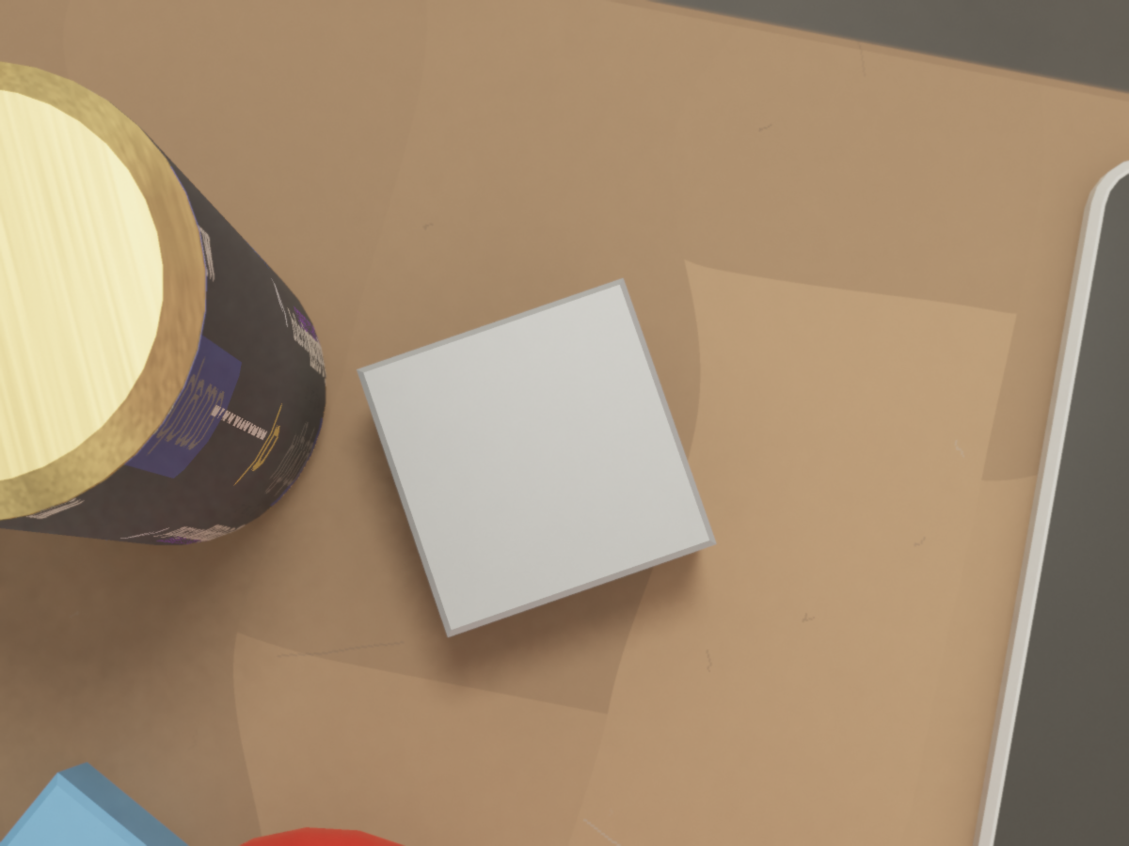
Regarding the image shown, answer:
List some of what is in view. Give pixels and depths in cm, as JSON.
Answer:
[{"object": "can", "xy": [135, 336], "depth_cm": 24.6}]

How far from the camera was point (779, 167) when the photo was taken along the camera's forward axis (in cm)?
38.3

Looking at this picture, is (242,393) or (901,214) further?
(901,214)

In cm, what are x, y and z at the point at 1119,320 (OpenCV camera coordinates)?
(9.4, -1.7, 37.2)

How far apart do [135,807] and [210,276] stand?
14.5 cm

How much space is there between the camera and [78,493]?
0.815 feet

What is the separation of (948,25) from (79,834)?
30.58 inches

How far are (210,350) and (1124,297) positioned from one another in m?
0.178

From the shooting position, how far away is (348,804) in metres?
0.375

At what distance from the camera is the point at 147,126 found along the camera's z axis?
0.384 meters

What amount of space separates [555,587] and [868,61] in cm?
11.5

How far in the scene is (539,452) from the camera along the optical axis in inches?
13.21

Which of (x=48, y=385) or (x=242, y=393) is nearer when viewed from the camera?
(x=48, y=385)

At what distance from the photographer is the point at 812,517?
0.378 m

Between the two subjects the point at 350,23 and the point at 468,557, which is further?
the point at 350,23

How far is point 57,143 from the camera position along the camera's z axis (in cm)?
24.8

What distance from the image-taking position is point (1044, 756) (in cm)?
36.7

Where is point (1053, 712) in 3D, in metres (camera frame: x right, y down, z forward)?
(0.081, 0.048, 0.367)
